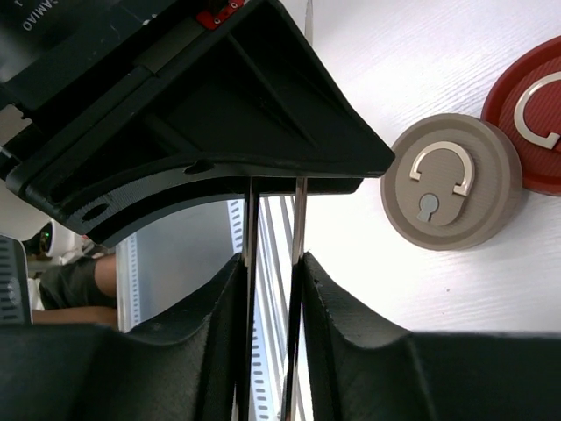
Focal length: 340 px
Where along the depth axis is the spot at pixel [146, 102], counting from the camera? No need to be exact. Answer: It's roughly 0.10 m from the lens.
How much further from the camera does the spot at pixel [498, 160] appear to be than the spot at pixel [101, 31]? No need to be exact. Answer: About 0.16 m.
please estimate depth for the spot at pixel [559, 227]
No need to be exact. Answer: About 0.25 m.
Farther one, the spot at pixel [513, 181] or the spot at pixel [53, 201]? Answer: The spot at pixel [513, 181], it's more distant.
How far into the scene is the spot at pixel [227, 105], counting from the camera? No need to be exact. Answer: 0.12 m, roughly.
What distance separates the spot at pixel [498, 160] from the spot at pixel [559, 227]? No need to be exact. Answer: approx 0.07 m
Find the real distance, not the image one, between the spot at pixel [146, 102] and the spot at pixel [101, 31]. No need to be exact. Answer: Estimated: 0.02 m.
